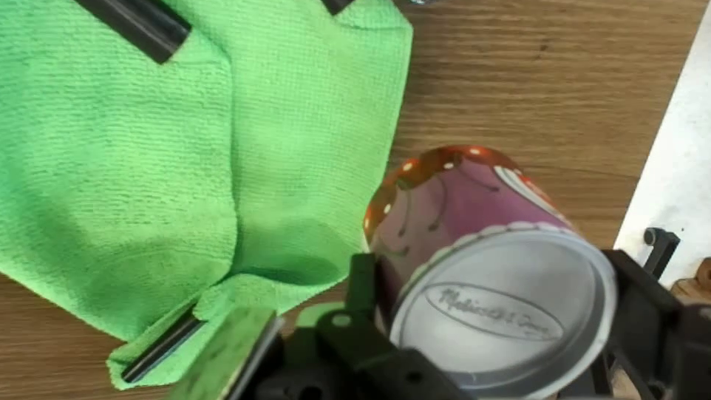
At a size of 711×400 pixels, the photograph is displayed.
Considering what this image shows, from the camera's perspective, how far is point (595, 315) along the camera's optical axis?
0.15 meters

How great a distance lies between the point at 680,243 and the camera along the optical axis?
130.8cm

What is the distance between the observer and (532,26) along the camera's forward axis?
0.723ft

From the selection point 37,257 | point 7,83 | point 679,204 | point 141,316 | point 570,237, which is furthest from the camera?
point 679,204

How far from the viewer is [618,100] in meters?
0.24

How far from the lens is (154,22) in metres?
0.20

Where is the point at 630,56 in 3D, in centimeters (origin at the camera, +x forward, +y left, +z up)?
(23.0, -12.0, 6.3)

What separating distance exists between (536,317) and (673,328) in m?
0.04

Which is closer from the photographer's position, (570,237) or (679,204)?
(570,237)

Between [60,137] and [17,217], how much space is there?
0.118 feet

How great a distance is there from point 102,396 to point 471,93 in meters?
0.26

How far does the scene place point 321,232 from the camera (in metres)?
0.26

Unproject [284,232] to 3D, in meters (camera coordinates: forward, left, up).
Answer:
(0.257, 0.033, -0.015)

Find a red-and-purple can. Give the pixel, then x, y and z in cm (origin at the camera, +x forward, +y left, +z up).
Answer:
(467, 199), at (15.0, -3.1, 0.0)

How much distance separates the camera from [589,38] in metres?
0.22

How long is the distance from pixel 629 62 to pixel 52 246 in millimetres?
255

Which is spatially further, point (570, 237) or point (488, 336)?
point (488, 336)

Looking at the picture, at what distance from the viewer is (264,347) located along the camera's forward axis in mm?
110
